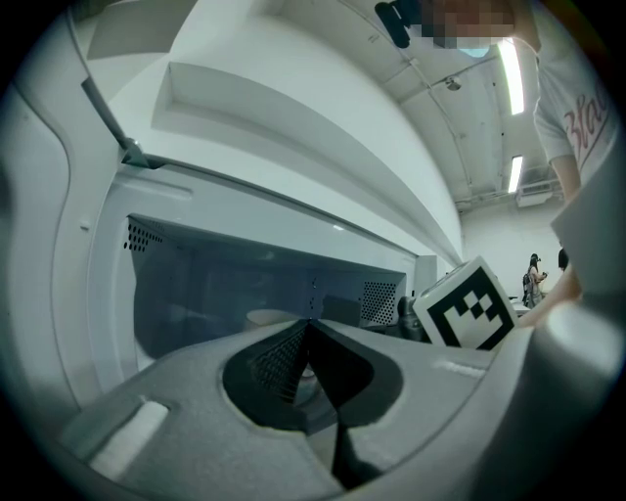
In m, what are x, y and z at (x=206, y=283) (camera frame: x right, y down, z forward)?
(-0.221, 0.078, 0.271)

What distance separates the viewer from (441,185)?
5.298 ft

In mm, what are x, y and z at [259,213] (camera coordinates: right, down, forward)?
(-31, -20, 85)

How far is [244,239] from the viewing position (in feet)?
0.265

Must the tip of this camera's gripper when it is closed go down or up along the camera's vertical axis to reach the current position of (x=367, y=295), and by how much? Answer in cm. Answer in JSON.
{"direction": "down", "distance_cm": 3.0}

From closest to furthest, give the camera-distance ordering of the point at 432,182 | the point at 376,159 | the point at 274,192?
the point at 274,192
the point at 376,159
the point at 432,182

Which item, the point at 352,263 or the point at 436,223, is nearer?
the point at 352,263

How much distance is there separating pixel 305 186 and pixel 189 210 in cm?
51.4

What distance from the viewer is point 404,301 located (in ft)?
0.424

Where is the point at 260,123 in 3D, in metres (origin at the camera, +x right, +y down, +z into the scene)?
(-0.189, -0.464, 0.444)

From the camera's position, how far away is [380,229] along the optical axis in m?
0.777

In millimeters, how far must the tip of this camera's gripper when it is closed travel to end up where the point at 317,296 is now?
257

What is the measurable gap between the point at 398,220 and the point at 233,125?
1.046m

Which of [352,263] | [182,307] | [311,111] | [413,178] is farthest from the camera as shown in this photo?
[413,178]

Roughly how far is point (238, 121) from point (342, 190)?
508 mm

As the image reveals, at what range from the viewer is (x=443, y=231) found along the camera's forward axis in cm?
119.3

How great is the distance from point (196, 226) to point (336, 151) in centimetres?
65.5

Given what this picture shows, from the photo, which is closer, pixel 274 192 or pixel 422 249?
pixel 274 192

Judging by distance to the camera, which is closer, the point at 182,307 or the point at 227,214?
the point at 227,214

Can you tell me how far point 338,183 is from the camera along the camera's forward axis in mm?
631

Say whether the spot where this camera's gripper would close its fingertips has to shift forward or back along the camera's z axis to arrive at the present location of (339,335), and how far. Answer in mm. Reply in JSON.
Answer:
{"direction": "back", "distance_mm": 29}

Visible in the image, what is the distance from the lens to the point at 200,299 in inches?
10.12

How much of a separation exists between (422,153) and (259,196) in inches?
76.79

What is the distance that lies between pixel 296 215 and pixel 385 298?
0.196m

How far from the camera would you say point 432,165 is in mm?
1479

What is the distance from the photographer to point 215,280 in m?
0.283

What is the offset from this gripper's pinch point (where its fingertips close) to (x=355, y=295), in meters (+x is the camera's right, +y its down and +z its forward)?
(0.075, 0.036, 0.151)
